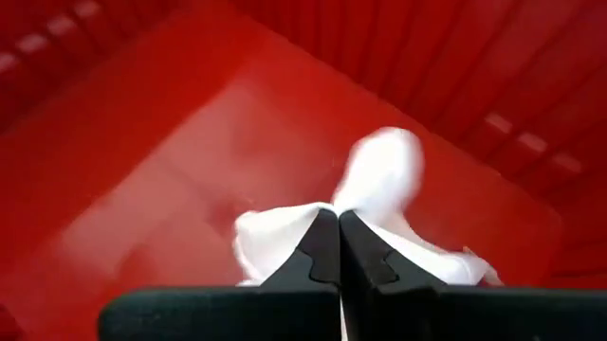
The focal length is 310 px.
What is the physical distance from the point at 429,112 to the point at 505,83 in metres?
0.080

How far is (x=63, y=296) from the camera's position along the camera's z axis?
0.262 m

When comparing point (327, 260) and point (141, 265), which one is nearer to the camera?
point (327, 260)

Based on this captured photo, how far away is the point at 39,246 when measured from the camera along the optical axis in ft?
0.917

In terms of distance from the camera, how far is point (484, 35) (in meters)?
0.225

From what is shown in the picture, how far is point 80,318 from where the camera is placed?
10.05 inches

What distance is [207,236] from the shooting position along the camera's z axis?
284 mm

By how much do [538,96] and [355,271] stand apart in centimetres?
24.3

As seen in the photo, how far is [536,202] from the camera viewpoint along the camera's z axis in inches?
11.86

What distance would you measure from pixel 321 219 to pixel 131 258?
252mm

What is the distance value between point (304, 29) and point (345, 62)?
61 millimetres

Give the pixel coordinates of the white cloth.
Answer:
(285, 233)

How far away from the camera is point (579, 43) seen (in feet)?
0.629

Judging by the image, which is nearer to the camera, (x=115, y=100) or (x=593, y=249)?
(x=593, y=249)

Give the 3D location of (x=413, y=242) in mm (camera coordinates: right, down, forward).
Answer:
(99, 64, 279)

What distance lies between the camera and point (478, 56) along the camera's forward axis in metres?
0.240

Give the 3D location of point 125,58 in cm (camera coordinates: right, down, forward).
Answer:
(-22.0, -13.9, 37.2)

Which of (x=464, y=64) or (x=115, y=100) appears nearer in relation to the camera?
(x=464, y=64)
